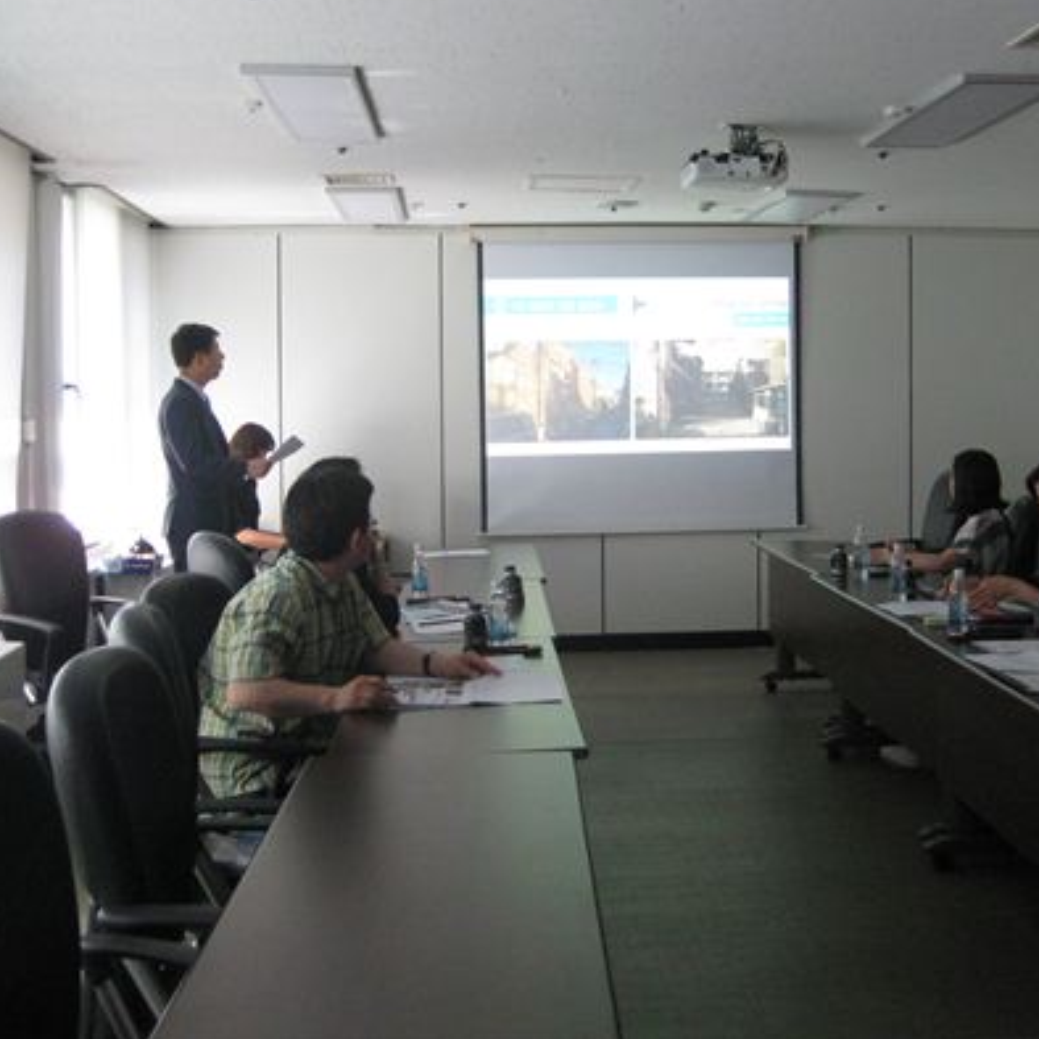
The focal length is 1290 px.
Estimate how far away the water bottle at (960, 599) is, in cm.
399.5
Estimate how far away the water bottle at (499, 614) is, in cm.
386.3
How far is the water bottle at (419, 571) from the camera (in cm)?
469.3
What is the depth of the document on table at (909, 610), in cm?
447.3
